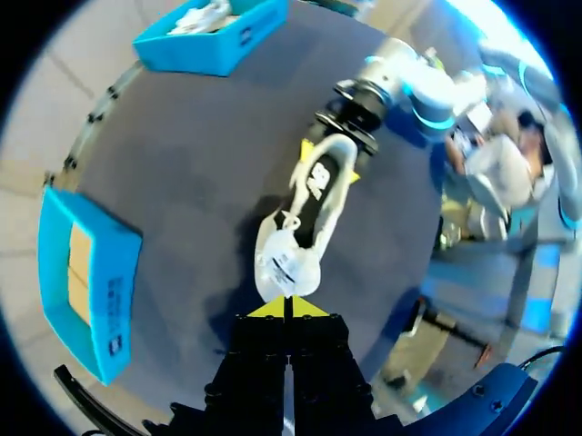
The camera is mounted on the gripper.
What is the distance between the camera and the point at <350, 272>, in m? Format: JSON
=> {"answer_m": 0.36}
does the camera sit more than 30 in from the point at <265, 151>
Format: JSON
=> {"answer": false}
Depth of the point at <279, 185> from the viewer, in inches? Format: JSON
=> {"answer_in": 14}
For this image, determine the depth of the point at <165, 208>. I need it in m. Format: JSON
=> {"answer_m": 0.32}
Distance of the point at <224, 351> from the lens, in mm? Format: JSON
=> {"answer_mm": 320}
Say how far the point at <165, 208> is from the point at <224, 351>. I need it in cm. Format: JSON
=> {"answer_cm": 32}
